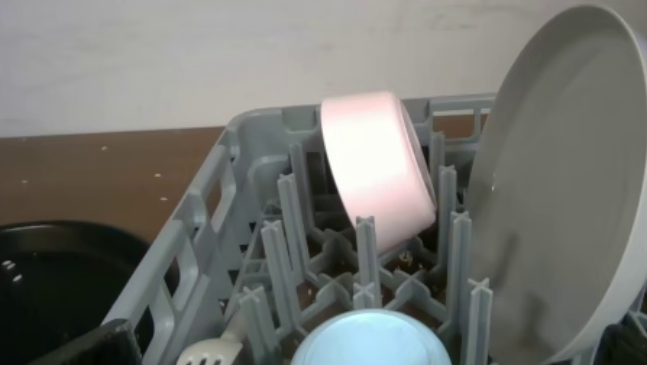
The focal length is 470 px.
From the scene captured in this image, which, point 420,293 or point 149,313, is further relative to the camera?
point 420,293

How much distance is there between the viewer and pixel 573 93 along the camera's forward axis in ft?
0.803

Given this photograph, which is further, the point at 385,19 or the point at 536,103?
the point at 385,19

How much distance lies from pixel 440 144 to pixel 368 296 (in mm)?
171

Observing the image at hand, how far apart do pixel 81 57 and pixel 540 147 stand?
23.17 inches

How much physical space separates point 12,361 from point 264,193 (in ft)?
0.705

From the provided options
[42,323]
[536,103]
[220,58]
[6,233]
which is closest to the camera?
[536,103]

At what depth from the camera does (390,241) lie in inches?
11.92

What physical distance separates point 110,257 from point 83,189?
17.4 centimetres

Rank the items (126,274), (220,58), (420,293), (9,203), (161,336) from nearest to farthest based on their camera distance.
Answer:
(161,336) < (420,293) < (126,274) < (9,203) < (220,58)

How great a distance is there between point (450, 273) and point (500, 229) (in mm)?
60

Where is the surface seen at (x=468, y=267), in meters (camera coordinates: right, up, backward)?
(0.085, -0.049, -0.270)

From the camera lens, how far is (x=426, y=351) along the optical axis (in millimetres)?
165

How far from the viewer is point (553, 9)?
534 millimetres

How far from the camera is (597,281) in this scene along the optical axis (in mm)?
172

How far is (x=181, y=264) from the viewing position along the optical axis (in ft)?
0.888

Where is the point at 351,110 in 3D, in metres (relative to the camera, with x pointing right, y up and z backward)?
(0.018, 0.046, -0.301)

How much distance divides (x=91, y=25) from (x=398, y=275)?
0.517m

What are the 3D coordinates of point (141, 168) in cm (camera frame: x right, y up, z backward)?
(-21.2, 1.6, -56.8)

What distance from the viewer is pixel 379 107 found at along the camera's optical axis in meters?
0.300

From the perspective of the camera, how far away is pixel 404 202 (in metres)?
0.290

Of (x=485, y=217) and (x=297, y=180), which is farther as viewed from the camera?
(x=297, y=180)

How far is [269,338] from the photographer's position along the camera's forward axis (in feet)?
0.790
